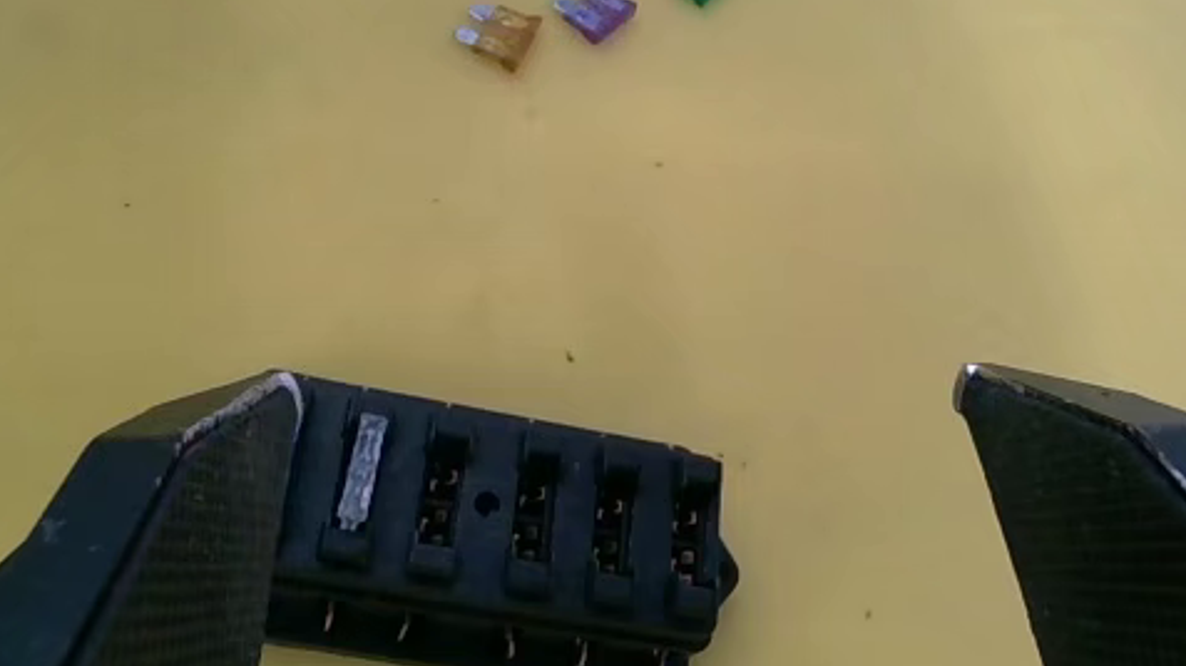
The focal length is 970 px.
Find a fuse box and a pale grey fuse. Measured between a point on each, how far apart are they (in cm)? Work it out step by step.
Fuse box: pixel (496, 528), depth ≈ 17.6 cm
Pale grey fuse: pixel (354, 468), depth ≈ 16.9 cm
Gap in the image plane ≈ 2.7 cm
Depth gap = 17.6 − 16.9 = 0.7 cm
Distance = √(gap in the image plane² + depth gap²) = √(2.7² + 0.7²) = 2.8 cm
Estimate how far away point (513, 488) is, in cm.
18.0
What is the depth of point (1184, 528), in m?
0.068
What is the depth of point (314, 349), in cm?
20.8
